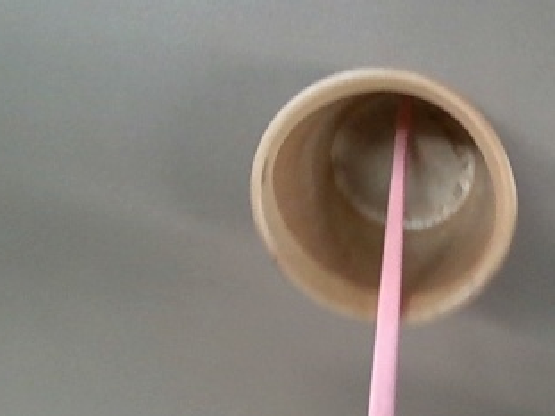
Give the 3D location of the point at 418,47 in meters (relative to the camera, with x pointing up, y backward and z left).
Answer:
(0.074, -0.317, -0.065)

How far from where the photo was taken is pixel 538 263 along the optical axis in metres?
0.319

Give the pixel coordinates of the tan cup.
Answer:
[382, 193]

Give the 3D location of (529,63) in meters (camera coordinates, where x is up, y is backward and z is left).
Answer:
(0.066, -0.305, -0.114)

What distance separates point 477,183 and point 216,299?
0.481 ft

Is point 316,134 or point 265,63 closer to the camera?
point 316,134

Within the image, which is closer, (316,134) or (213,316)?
(316,134)

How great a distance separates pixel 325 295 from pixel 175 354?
0.178 meters

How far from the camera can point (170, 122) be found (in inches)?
13.88

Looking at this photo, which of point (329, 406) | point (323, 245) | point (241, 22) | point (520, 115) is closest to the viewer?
point (323, 245)

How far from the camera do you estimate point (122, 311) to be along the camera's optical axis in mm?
377

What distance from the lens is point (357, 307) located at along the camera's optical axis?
21.7 centimetres

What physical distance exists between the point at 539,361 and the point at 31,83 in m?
0.289

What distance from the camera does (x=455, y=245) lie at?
0.271 meters

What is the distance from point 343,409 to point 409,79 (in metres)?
0.212

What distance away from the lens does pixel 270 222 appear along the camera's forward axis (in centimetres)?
21.9

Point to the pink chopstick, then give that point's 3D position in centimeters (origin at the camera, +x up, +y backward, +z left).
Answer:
(386,388), at (-5.1, -19.0, -3.1)

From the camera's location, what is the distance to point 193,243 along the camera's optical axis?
36.1 cm

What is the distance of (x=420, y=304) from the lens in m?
0.216
